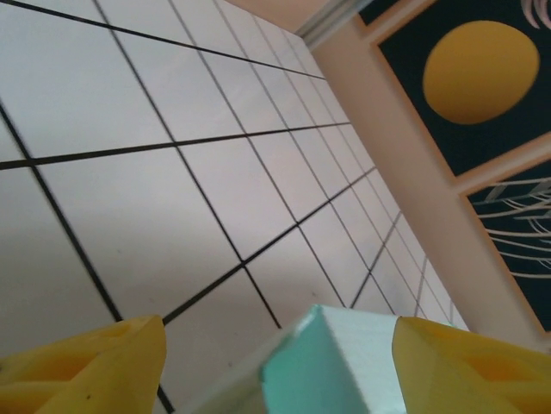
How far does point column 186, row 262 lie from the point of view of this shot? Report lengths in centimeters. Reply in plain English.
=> The camera is 20.8 centimetres from point column 186, row 262.
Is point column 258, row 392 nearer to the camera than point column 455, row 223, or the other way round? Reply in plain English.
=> Should be point column 258, row 392.
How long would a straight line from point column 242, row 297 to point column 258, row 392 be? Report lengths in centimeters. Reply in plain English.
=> Best guess: 5.9 centimetres.
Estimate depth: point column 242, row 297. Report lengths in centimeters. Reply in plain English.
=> Roughly 23.1 centimetres.
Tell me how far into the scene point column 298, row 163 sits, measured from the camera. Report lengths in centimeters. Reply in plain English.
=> Maybe 39.8 centimetres.
